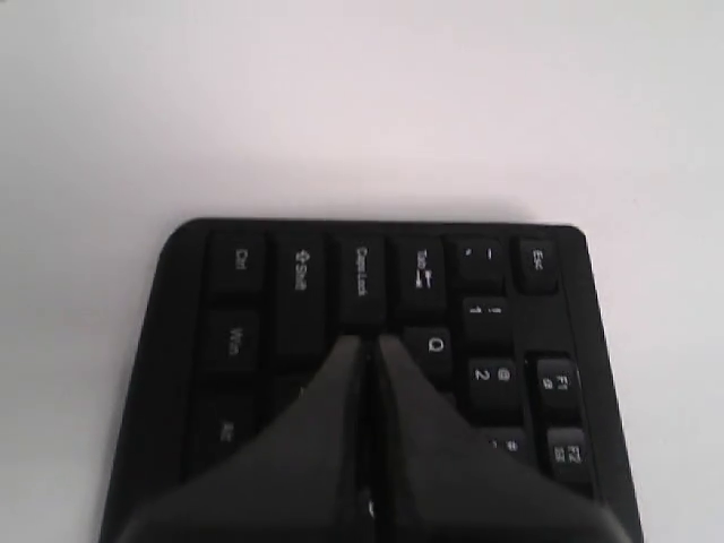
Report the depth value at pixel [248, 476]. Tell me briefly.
From the viewpoint of this photo, pixel [248, 476] is 6.3 centimeters away.
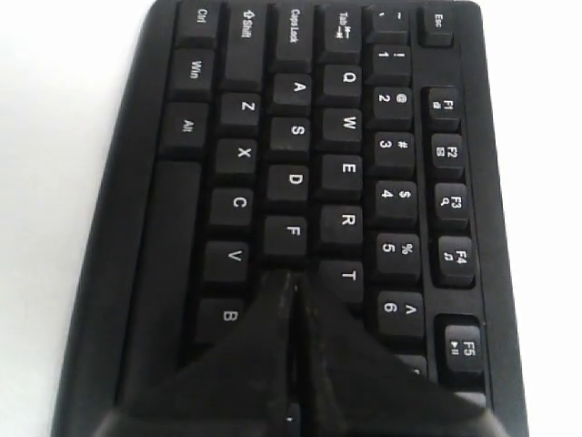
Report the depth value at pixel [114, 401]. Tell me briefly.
From the viewpoint of this photo, pixel [114, 401] is 13.6 centimeters away.
